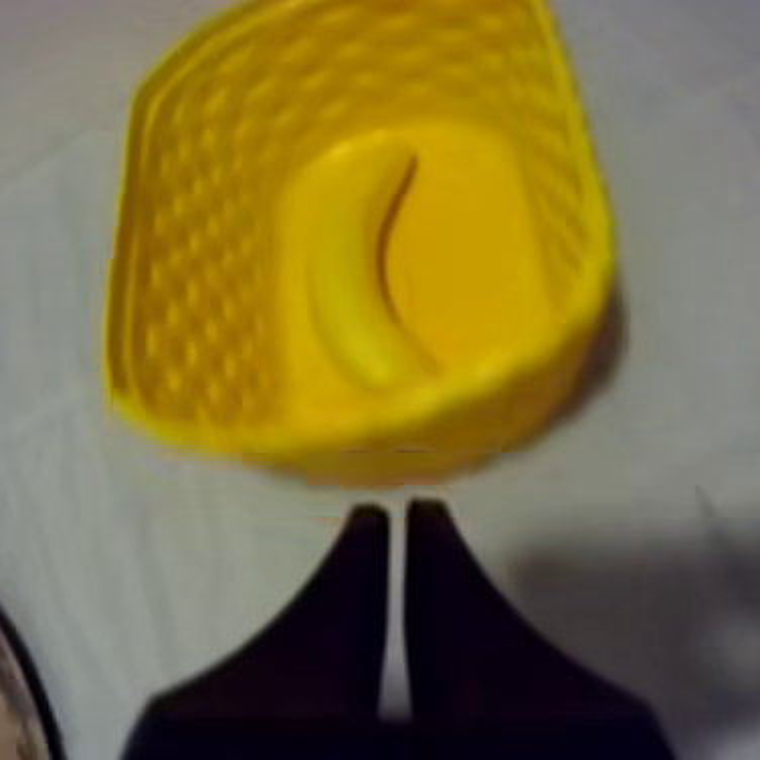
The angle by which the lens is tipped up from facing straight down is 29 deg.
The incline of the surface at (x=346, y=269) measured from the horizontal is 6 deg.
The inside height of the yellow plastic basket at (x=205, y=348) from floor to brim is 10.7 centimeters.
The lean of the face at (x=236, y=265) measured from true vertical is 18 deg.
